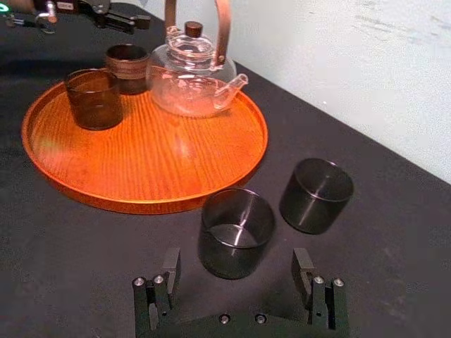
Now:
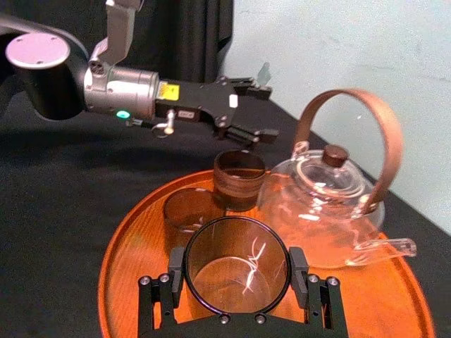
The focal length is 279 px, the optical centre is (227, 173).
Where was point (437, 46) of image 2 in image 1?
out of view
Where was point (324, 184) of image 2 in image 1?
[190, 51]
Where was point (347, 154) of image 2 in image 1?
[201, 26]
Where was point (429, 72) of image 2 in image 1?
out of view
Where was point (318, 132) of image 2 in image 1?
hidden
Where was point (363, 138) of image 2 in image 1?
[232, 33]
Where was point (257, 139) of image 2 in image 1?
[133, 22]
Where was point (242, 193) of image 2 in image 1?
[132, 75]
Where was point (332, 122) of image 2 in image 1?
[208, 25]
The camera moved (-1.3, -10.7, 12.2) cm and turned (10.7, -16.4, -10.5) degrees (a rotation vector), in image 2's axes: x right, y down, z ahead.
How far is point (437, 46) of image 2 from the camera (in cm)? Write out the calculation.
In image 1: out of view, so can't triangulate
Depth by eye ~ 37.6 cm
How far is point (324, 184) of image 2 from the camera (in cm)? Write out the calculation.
In image 1: (190, 51)
Lens distortion: small
Without the rotation = (190, 51) rotated by (-10.7, 16.4, 10.5) degrees = (287, 111)
Parallax in y = 111 - 184 = -73 px
Pixels from centre = 111 - 173 = -62 px
Depth = (focal length * move down - pixels from centre * move ahead) / parallax = (279 * (-10.7) - (-62) * 12.2) / (-73) = (-2985.3 - (-756.4)) / (-73) = -2228.9 / (-73) = 30.5 cm
